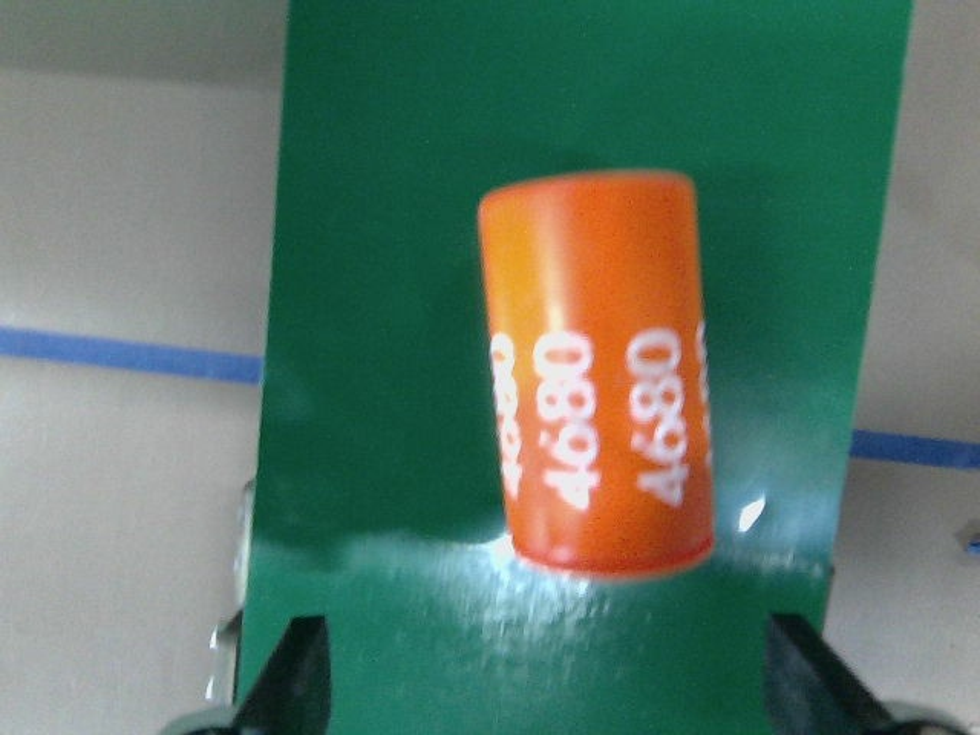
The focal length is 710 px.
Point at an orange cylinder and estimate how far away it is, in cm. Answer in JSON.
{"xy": [590, 253], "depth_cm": 13.9}
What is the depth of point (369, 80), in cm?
16.4
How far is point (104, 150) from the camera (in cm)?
23.7
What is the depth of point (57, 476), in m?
0.25
